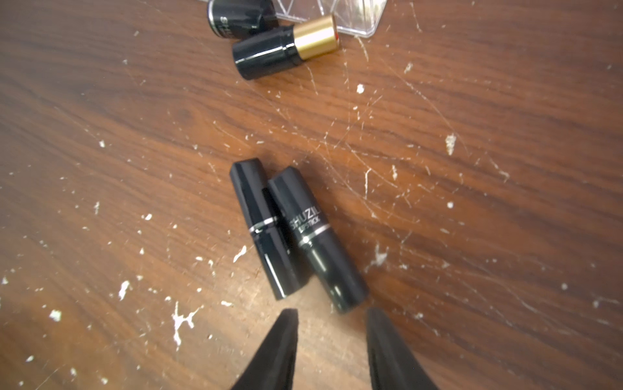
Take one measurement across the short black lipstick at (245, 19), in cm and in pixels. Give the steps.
Real size ≈ 4.6 cm
Edge pixels: (208, 19), (277, 19)
Size in the image = 277 − 208 = 69 px
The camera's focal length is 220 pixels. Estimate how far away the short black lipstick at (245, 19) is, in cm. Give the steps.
Distance from the camera = focal length × real size ÷ size in the image = 220 × 4.6 ÷ 69 = 14.7 cm
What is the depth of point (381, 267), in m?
0.12
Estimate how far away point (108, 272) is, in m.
0.17
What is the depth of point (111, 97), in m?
0.19
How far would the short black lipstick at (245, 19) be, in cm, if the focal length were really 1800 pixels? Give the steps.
Distance from the camera = focal length × real size ÷ size in the image = 1800 × 4.6 ÷ 69 = 120.0 cm
